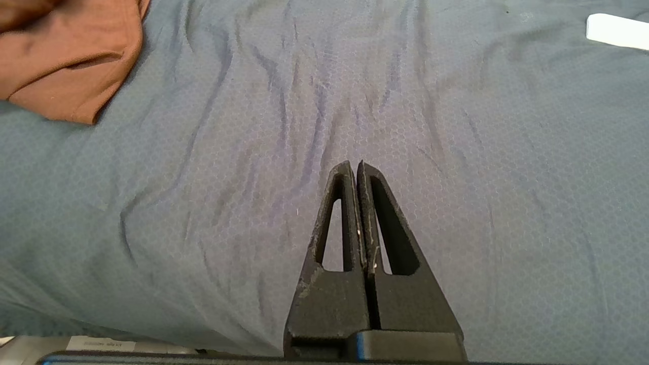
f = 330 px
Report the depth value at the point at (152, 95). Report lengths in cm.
Roughly 32.8 cm from the viewpoint.
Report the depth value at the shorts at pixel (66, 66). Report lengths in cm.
Roughly 32.5 cm from the viewpoint.
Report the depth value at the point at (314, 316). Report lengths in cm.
Roughly 7.2 cm from the viewpoint.
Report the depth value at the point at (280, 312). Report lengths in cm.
Roughly 28.6 cm from the viewpoint.
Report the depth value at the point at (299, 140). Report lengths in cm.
Roughly 28.7 cm from the viewpoint.
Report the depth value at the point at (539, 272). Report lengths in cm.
Roughly 25.1 cm from the viewpoint.
